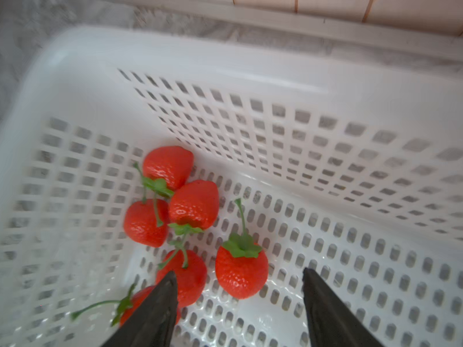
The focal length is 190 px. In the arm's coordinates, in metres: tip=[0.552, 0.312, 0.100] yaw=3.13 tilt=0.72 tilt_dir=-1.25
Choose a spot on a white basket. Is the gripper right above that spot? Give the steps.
White basket: at (246, 60)
Spot straight below the gripper: (261, 260)
Offset right in the picture ≈ 0.009 m (measured parallel to the ground, though from here the point appears left of the landing spot)
Offset up in the picture ≈ 0.090 m
Picture right, in the arm's axes = (cos(yaw), sin(yaw)) = (cos(3.13), sin(3.13)) = (-1.000, 0.012)
Picture up, in the arm's axes = (-sin(yaw), cos(yaw)) = (-0.012, -1.000)
Move = offset right × picture right + offset up × picture up = 0.009 × (-1.000, 0.012) + 0.090 × (-0.012, -1.000) = (-0.010, -0.090) m
Target = tip + move = (0.552, 0.312) + (-0.010, -0.090) = (0.542, 0.222) m
Distance to move = √((-0.010)² + (-0.090)²) = 0.091 m
Lined up (within 0.02 m)? 0.091 ≥ 0.02, so no
